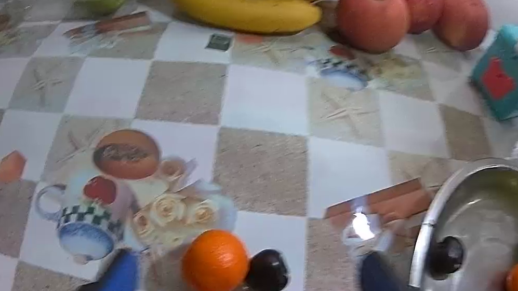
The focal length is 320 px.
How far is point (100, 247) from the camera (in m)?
0.194
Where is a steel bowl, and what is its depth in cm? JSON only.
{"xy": [492, 205], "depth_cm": 22.2}
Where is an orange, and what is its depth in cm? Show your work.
Position in the image: (215, 261)
Endpoints: (192, 287), (239, 239)
Size in pixels = √((239 − 192)² + (287 − 239)²) = 67 px
Actual size ≈ 3.7 cm
Depth = focal length × actual size ÷ size in pixels = 320 × 3.7 ÷ 67 = 17.7 cm
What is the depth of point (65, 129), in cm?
23.1
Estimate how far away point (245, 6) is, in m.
0.269
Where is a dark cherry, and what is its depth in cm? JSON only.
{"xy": [267, 275], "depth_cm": 17.8}
